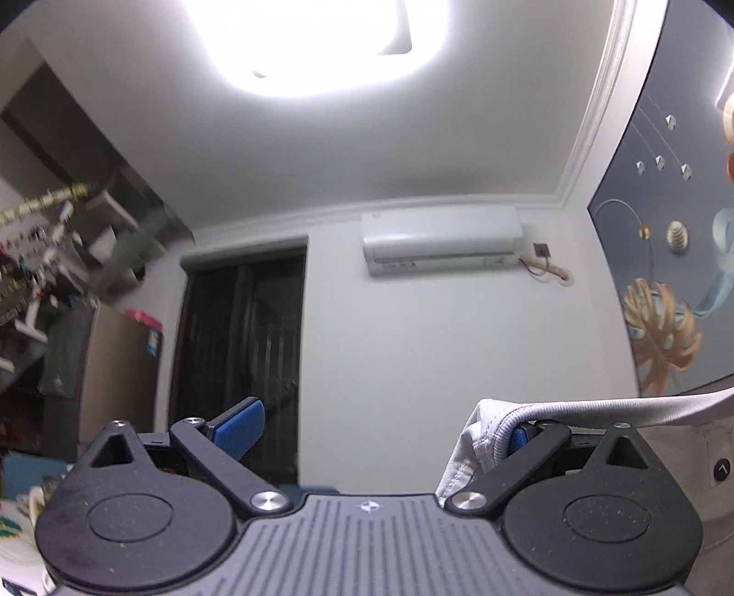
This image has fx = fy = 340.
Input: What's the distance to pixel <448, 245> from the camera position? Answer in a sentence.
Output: The estimated depth of pixel <448, 245> from the camera is 163 centimeters.
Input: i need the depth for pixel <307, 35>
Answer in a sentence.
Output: From the lens, pixel <307, 35> is about 83 centimeters away.
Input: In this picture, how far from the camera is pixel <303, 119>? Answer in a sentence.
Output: The depth at pixel <303, 119> is 128 centimeters.
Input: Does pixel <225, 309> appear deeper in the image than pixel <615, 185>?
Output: Yes.
